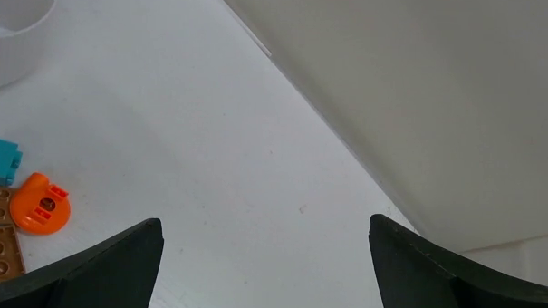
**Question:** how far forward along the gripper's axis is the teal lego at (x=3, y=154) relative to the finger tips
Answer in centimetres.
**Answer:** ~11.8 centimetres

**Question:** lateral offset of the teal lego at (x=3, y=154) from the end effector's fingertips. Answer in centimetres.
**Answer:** left: 21.6 centimetres

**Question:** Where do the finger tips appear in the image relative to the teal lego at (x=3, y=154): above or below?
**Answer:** below

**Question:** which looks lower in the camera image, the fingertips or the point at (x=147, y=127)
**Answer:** the fingertips

